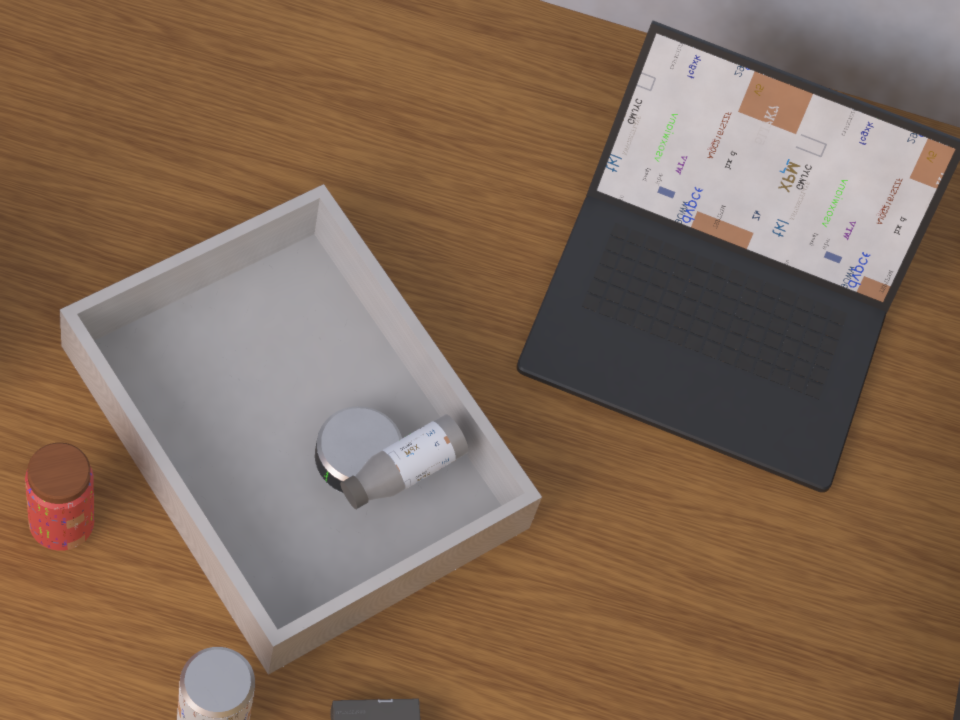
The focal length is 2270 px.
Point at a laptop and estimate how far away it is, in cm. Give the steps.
Position in the image: (738, 256)
Edge pixels: (670, 433), (809, 81)
Span in pixels = sqrt((809 - 670)^2 + (433 - 81)^2) = 378 px
Physical span: about 38.4 cm
Depth = focal length * physical span / span in pixels = 2270 * 38.4 / 378 = 230.6 cm
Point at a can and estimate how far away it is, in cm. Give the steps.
Position in the image: (216, 686)
Edge pixels: (180, 683), (254, 683)
Span in pixels = 254 - 180 = 74 px
Physical span: about 6.5 cm
Depth = focal length * physical span / span in pixels = 2270 * 6.5 / 74 = 199.4 cm
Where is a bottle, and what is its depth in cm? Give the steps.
Position in the image: (406, 462)
Edge pixels: (346, 497), (460, 431)
Span in pixels = sqrt((460 - 346)^2 + (497 - 431)^2) = 132 px
Physical span: about 12.7 cm
Depth = focal length * physical span / span in pixels = 2270 * 12.7 / 132 = 218.4 cm
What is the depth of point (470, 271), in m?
2.372
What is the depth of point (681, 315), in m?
2.368
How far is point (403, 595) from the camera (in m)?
2.182
